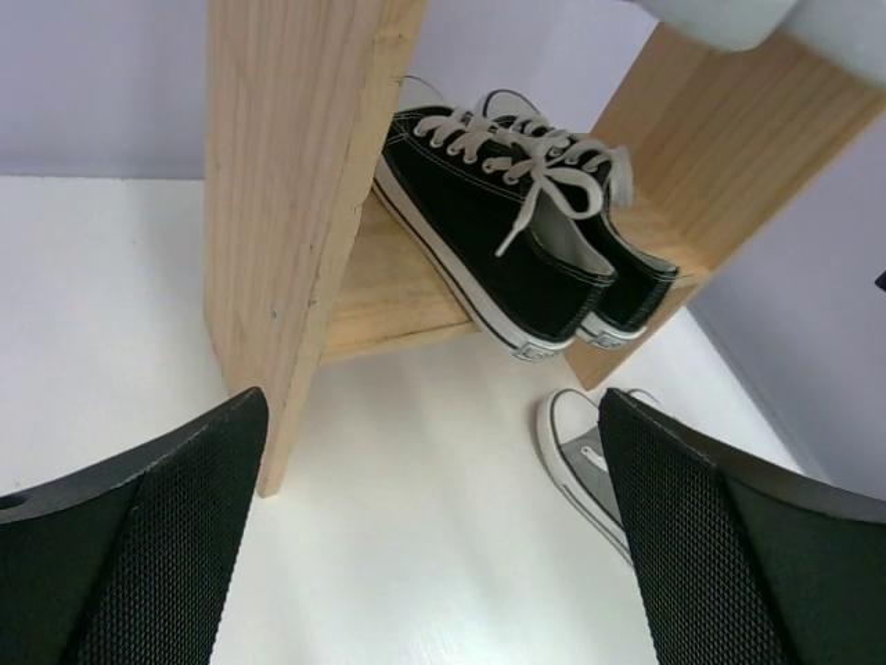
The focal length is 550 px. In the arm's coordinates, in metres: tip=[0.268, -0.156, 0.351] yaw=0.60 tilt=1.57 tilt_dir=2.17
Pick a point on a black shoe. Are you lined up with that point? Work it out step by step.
Black shoe: pixel (460, 183)
Going straight down, the gripper lands at: (288, 639)
Error right in the image ≈ 0.040 m
Error up in the image ≈ 0.213 m
Image right, in the arm's axes = (cos(yaw), sin(yaw)) = (cos(0.60), sin(0.60)) = (0.825, 0.565)
Image up, in the arm's axes = (-sin(yaw), cos(yaw)) = (-0.565, 0.825)
Move = error right × image right + error up × image up = 0.040 × (0.825, 0.565) + 0.213 × (-0.565, 0.825) = (-0.087, 0.198) m
Target = tip + move = (0.268, -0.156) + (-0.087, 0.198) = (0.181, 0.042) m
Distance to move = √((-0.087)² + 0.198²) = 0.216 m
Lined up (within 0.02 m)? 0.216 ≥ 0.02, so no
